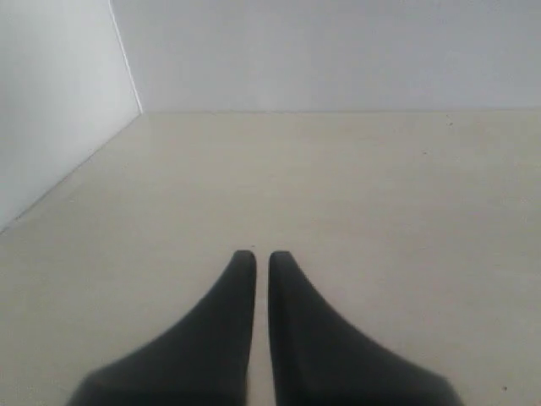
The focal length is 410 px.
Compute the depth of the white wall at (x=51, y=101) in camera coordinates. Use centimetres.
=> 54.5 centimetres
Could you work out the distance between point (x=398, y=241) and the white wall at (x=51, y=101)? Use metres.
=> 0.461 metres
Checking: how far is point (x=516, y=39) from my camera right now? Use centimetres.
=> 54.5 centimetres
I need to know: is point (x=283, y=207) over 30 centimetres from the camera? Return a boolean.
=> true
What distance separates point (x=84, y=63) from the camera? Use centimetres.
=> 59.6 centimetres
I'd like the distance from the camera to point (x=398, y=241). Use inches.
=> 15.6 inches
